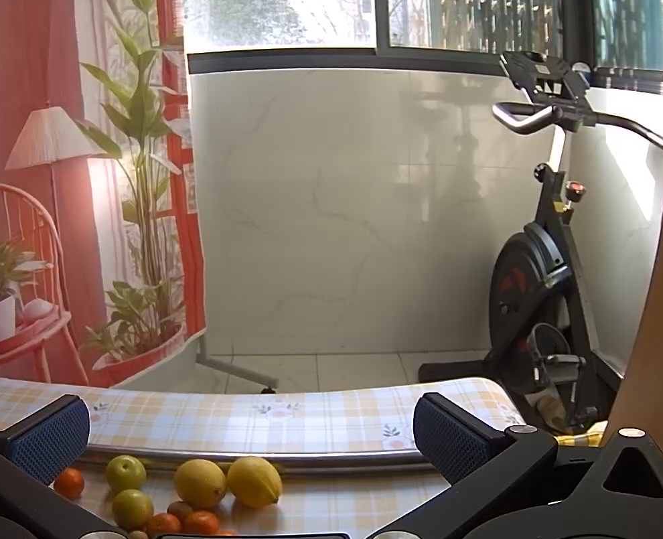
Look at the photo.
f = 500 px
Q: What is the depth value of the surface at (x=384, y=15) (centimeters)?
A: 153.5
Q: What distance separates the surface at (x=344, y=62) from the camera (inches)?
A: 59.5
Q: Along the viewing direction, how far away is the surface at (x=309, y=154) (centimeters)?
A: 156.1
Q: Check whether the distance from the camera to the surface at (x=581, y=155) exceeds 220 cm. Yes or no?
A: no
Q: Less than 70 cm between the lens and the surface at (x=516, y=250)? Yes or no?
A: no
